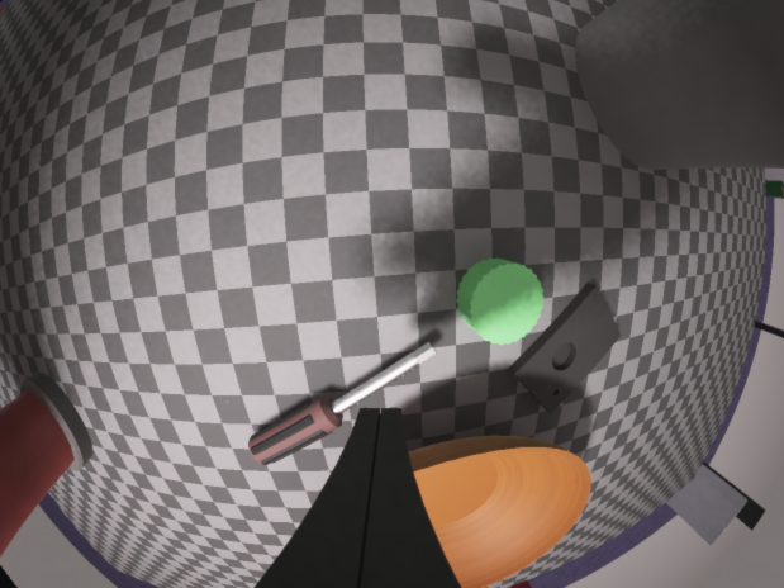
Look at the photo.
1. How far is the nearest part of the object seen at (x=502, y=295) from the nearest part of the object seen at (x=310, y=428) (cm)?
About 2.0 cm
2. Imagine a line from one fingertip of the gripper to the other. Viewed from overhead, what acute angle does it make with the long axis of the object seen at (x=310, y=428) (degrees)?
About 31°
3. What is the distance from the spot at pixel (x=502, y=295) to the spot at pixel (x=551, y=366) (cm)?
About 6.5 cm
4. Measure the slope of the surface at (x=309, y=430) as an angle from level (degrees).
About 7°
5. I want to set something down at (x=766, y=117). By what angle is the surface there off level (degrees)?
About 90°
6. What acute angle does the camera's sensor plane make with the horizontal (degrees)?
About 15°
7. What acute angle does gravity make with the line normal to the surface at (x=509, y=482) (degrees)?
About 37°
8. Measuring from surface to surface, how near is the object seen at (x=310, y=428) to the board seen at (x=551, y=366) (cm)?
About 5.0 cm
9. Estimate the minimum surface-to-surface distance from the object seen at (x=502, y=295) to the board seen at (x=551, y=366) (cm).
About 2.2 cm
